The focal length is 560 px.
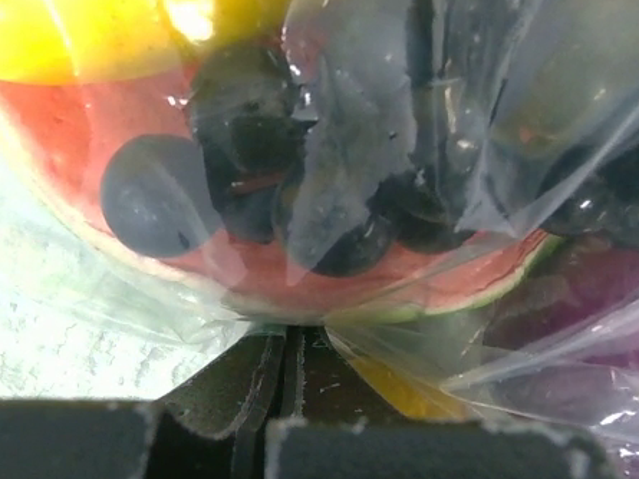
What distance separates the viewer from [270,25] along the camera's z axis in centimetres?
7.5

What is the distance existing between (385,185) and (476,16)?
0.03 m

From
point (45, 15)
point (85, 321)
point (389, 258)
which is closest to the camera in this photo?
point (45, 15)

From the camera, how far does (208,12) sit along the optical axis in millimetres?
72

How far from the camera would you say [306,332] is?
11.5 centimetres

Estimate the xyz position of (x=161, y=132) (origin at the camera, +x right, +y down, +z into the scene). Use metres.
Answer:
(-0.023, -0.016, 0.082)

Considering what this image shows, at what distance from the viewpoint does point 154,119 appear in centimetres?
8.1

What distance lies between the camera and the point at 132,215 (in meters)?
0.09

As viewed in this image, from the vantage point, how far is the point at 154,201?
0.09m

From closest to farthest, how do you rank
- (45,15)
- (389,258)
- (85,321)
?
(45,15) → (389,258) → (85,321)

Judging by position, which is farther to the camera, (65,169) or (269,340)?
(269,340)

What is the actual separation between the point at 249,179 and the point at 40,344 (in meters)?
0.11

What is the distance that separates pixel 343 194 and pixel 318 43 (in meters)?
0.02

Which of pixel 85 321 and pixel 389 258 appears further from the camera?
pixel 85 321

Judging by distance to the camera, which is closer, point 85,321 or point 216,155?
point 216,155

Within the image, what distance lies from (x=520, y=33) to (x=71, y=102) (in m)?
0.07

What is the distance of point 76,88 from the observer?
0.08 meters

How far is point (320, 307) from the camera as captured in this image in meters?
0.10

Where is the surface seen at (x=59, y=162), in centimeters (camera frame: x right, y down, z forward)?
(-4.0, -1.2, 8.7)

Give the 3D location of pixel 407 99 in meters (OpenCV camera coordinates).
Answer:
(0.013, -0.021, 0.083)

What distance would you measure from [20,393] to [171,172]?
12.7 cm

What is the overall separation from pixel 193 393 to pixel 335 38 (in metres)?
0.06

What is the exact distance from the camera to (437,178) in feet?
0.29
